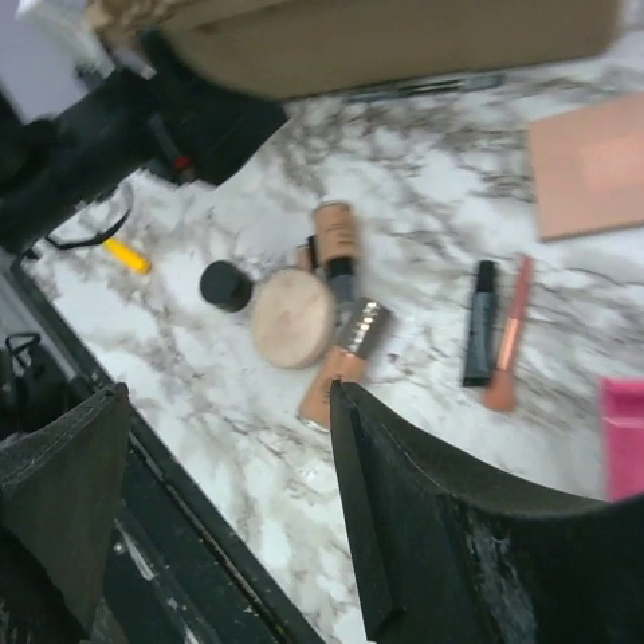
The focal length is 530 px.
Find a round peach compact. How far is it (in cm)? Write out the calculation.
Pixel: (294, 305)
Edge pixels: (293, 269), (293, 368)
Size in pixels = 368 - 269 = 99 px
Actual size ≈ 9.0 cm
Distance from the camera = focal length × actual size / size in pixels = 530 × 9.0 / 99 = 48.2 cm
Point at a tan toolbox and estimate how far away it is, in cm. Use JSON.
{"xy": [267, 47], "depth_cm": 46.9}
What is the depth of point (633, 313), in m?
0.36
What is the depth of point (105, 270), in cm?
64.9
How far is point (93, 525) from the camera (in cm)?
11.2
